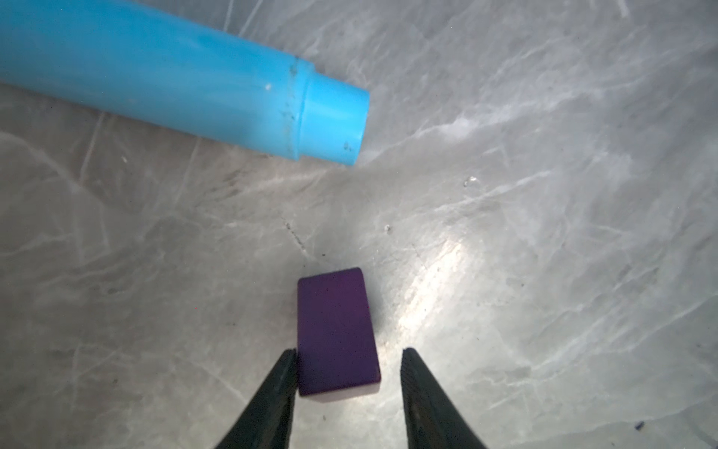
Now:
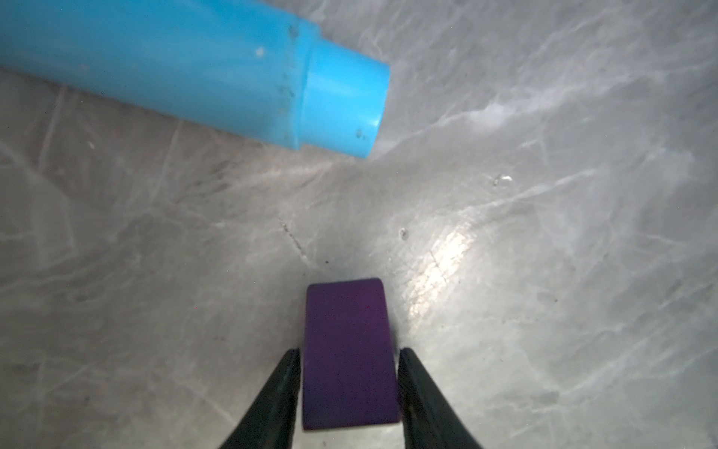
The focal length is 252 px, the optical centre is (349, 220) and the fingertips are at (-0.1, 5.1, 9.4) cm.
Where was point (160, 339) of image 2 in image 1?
[179, 326]
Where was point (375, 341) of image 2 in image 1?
[359, 322]
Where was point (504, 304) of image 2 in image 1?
[478, 289]
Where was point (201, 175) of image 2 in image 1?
[216, 183]
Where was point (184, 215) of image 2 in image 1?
[201, 217]
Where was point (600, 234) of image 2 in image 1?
[557, 226]
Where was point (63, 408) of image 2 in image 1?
[94, 389]
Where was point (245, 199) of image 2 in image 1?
[253, 202]
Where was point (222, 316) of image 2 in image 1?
[234, 304]
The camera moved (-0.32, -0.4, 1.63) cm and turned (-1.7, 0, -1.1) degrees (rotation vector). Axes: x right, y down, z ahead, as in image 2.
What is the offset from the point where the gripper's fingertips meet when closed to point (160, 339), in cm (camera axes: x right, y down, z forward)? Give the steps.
Same point in image 1: (179, 326)
Lens distortion: small
Corrected for the turn = (179, 326) rotated by (1.7, 0, 1.1) degrees = (179, 314)
Shift in y = 314 - 339 = -25 px
Pixels from centre = 314 - 220 = 94 px
Depth = (focal length · move down - pixels from centre · move ahead) / shift = (252 · (-0.4) - 94 · 1.63) / (-25) = (-100.8 - 153.22) / (-25) = -254.02 / (-25) = 10.2 cm
Right of the camera ≈ -7.7 cm
Down from the camera ≈ 4.5 cm
Offset = (right, down, depth) - fingertips = (-7.7, 4.5, 10.2) - (-0.1, 5.1, 9.4) = (-7.6, -0.6, 0.8) cm
Between the fingers? no
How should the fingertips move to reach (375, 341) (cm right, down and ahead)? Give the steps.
Same point in image 1: (359, 322)
Lens distortion: small
Corrected for the turn = (359, 322) rotated by (1.7, 0, 1.1) degrees = (357, 314)
Shift in y = 314 - 341 = -27 px
Pixels from centre = 314 - 220 = 94 px
Depth = (focal length · move down - pixels from centre · move ahead) / shift = (252 · (-0.4) - 94 · 1.63) / (-27) = (-100.8 - 153.22) / (-27) = -254.02 / (-27) = 9.4 cm
Right of the camera ≈ 1.0 cm
Down from the camera ≈ 4.2 cm
Offset = (right, down, depth) - fingertips = (1.0, 4.2, 9.4) - (-0.1, 5.1, 9.4) = (1.1, -0.9, 0.0) cm
Between the fingers? yes
